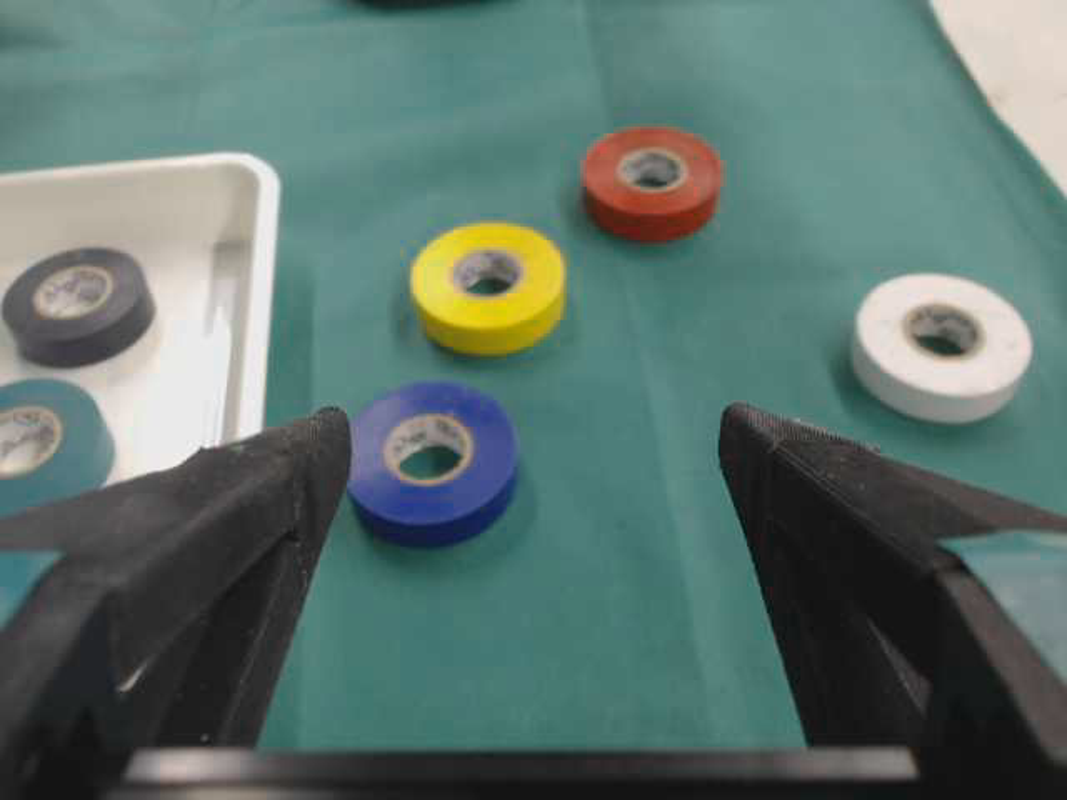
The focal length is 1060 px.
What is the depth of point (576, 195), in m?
0.582
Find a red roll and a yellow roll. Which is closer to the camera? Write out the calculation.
Red roll: pixel (651, 179), depth ≈ 58.7 cm
Yellow roll: pixel (484, 257), depth ≈ 53.1 cm
Depths: 53.1 < 58.7
Answer: yellow roll
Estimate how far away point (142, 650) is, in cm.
9.6
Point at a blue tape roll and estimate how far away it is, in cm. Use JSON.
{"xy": [420, 512], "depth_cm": 42.7}
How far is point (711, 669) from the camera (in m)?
0.399
